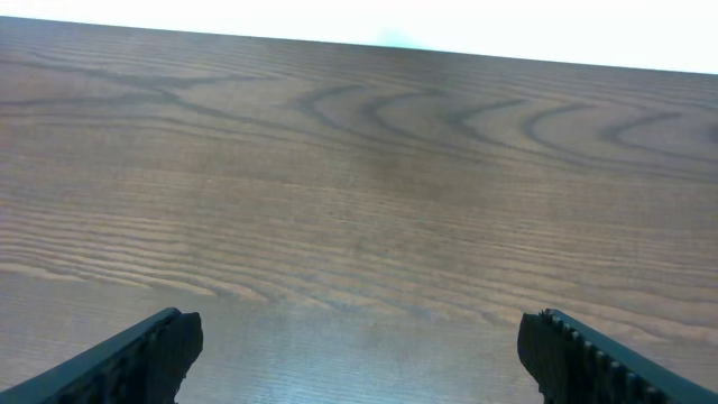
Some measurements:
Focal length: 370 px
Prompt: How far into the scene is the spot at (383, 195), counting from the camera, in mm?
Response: 446 mm

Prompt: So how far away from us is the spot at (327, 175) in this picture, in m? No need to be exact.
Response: 0.45 m

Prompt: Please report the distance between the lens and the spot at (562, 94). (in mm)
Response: 483 mm

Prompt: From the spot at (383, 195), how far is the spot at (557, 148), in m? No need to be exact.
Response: 0.23 m

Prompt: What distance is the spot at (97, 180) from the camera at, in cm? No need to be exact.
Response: 46 cm

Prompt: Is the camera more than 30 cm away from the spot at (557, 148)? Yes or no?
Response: Yes

